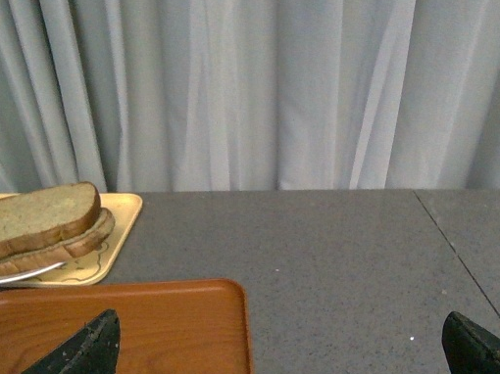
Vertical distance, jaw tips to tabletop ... 24 cm
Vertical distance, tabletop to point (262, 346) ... 0 cm
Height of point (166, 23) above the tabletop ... 27 cm
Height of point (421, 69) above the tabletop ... 21 cm
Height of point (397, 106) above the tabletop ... 16 cm
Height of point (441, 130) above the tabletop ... 12 cm
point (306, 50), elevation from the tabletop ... 24 cm
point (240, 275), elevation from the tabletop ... 0 cm
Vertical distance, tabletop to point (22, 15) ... 28 cm
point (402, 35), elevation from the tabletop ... 25 cm
